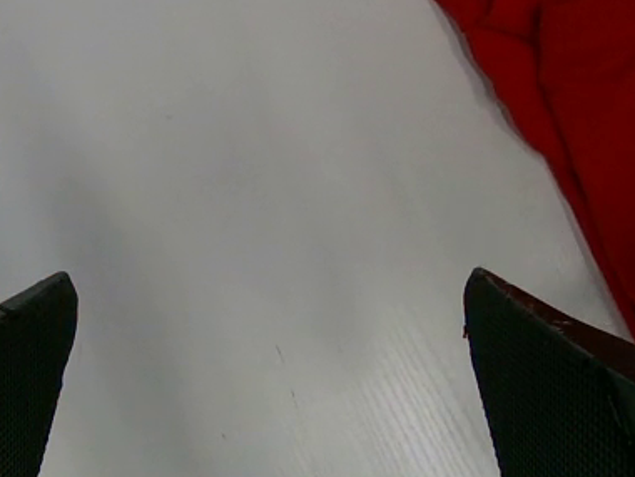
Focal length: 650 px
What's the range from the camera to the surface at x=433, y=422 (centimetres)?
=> 37.4 centimetres.
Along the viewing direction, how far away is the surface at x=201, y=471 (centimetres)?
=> Somewhere near 37.0 centimetres.
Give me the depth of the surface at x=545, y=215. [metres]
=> The surface at x=545, y=215 sits about 0.385 metres away.
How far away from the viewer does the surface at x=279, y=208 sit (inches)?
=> Close to 15.2 inches.
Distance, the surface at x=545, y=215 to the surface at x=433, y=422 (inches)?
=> roughly 5.3 inches
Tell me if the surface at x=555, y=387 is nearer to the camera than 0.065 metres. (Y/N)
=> N
